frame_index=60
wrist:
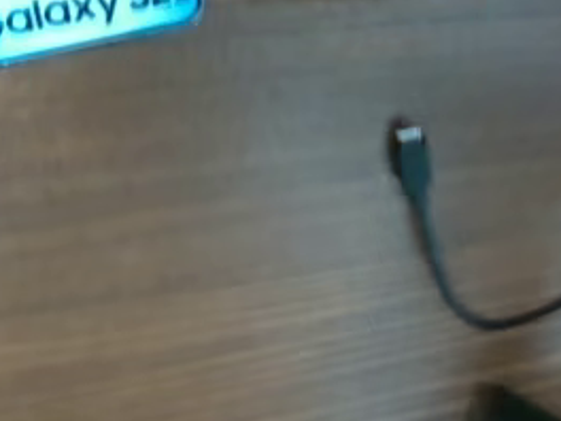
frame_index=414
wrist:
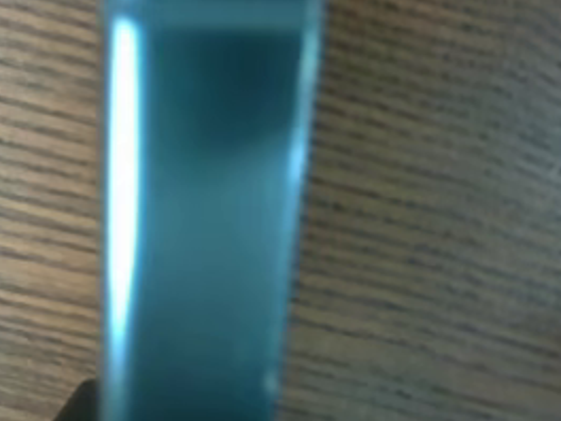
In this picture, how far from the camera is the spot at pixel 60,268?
roughly 105 millimetres
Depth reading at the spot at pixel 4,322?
roughly 107 millimetres
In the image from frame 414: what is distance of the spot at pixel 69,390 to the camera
roughly 114 millimetres
